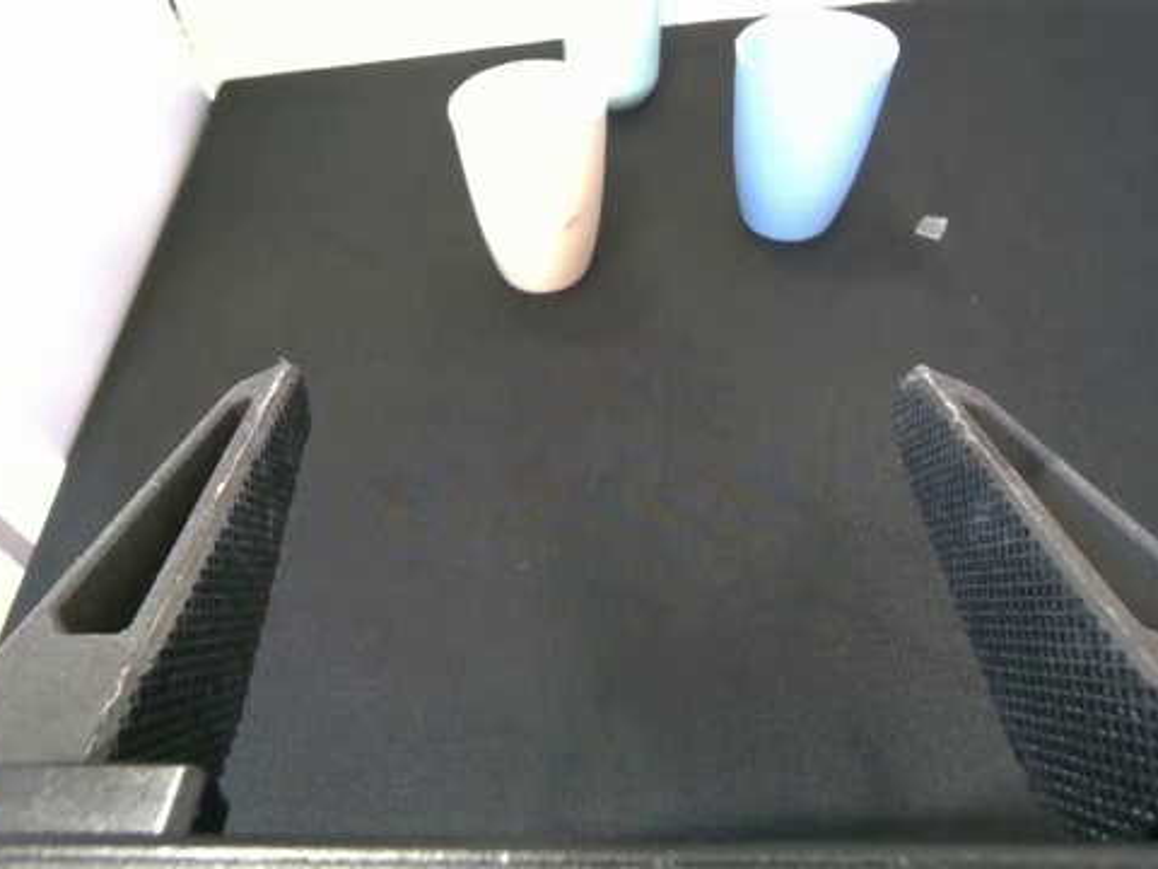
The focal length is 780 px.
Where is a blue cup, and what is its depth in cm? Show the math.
Location: (814, 56)
Opposite edges: (733, 122), (871, 128)
Size in pixels = sqrt((871 - 733)**2 + (128 - 122)**2) = 138 px
True size ~ 6.8 cm
Distance from the camera = focal length * true size / size in pixels = 780 * 6.8 / 138 = 38.4 cm
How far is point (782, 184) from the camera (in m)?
0.419
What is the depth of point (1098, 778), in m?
0.076
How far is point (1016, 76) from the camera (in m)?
0.535
